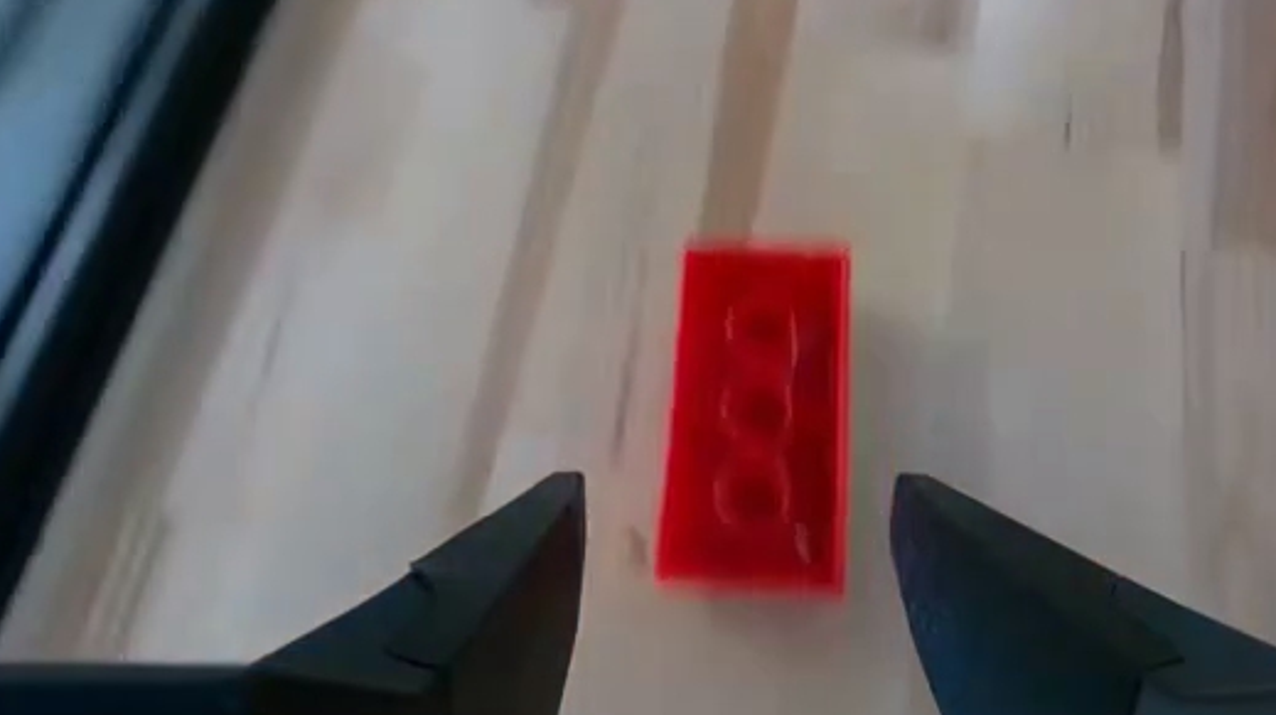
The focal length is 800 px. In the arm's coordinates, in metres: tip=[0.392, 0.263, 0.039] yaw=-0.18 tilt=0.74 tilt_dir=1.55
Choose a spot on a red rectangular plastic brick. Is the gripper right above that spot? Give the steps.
Red rectangular plastic brick: at (753, 527)
Going straight down, the gripper lands at: (763, 548)
Gap right in the picture ≈ -0.002 m
Gap up in the picture ≈ 0.004 m
Picture right, in the arm's axes = (cos(yaw), sin(yaw)) = (cos(-0.18), sin(-0.18)) = (0.984, -0.179)
Picture up, in the arm's axes = (-sin(yaw), cos(yaw)) = (0.179, 0.984)
Move = gap right × picture right + gap up × picture up = -0.002 × (0.984, -0.179) + 0.004 × (0.179, 0.984) = (-0.001, 0.004) m
New position = tip + move = (0.392, 0.263) + (-0.001, 0.004) = (0.391, 0.267) m
Length of the move = √((-0.001)² + 0.004²) = 0.004 m
Lined up (within 0.02 m)? 0.004 < 0.02, so yes
